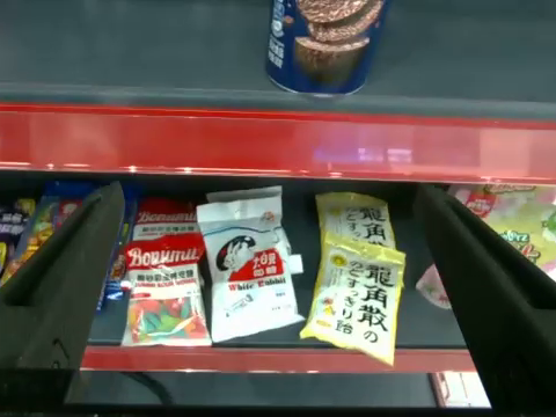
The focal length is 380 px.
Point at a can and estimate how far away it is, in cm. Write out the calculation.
Pixel: (326, 30)
Edges: (269, 48), (374, 48)
Size in pixels = 374 - 269 = 105 px
Real size ≈ 5.9 cm
Distance = focal length · real size / size in pixels = 380 · 5.9 / 105 = 21.4 cm
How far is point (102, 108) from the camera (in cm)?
22.3
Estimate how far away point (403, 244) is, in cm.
67.5
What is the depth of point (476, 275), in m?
0.094
